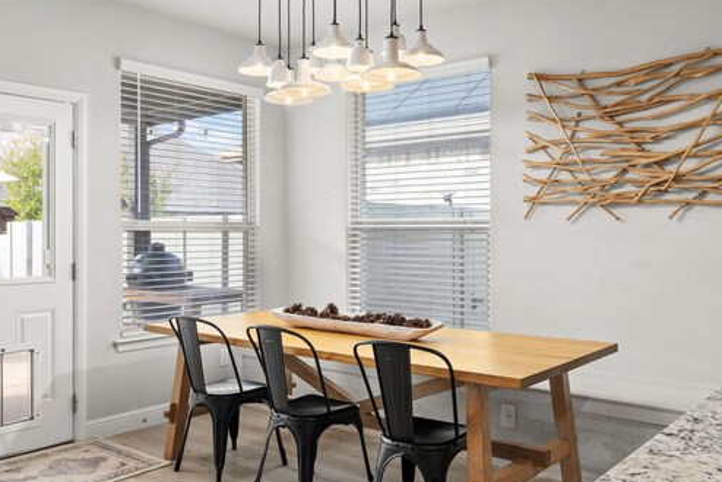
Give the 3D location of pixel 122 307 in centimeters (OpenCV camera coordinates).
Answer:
(-146, 41, 425)

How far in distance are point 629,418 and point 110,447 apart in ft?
9.07

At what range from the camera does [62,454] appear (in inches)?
149

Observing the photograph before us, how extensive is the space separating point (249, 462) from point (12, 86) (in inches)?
92.9

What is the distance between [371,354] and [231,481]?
3.69ft

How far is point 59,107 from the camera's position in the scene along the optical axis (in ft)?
12.9

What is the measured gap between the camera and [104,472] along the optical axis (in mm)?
3521

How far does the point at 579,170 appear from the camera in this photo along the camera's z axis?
372 cm

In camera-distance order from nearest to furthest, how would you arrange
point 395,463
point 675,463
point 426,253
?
point 675,463 < point 395,463 < point 426,253

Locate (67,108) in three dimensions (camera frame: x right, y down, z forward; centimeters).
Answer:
(-167, -75, 396)

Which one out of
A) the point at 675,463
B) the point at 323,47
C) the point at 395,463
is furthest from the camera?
the point at 395,463

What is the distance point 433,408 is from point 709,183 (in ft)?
6.03

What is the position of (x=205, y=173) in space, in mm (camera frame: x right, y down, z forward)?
(-1065, -465, 4765)

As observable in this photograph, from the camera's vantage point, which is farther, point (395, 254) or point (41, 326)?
point (395, 254)

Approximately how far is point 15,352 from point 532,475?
274 centimetres

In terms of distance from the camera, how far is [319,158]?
503 centimetres

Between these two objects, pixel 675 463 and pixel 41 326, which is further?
pixel 41 326

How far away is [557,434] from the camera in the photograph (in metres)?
3.09

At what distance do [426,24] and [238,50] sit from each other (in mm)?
1383

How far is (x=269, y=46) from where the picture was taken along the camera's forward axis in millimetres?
5171

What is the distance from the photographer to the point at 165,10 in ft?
14.3

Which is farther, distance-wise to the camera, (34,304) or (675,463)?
(34,304)

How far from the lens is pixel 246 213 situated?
507 cm
